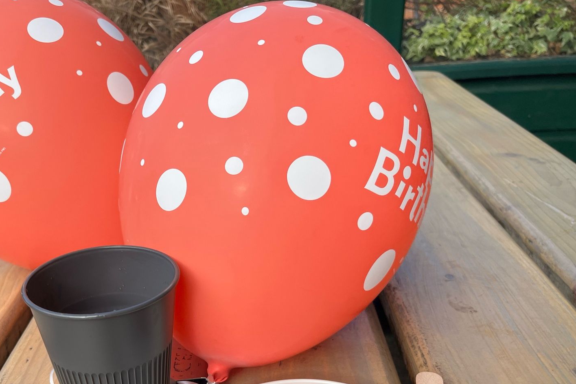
What's the camera depth reading for the red balloon near (276, 176)? Roughly is fine. 20 in
Planning a pinch grasp on the red balloon near (276, 176): how wide is it? Roughly is fine. 10 in
What's the depth of the grey plastic cup near (108, 340) in this frame? Roughly is fine. 19 in
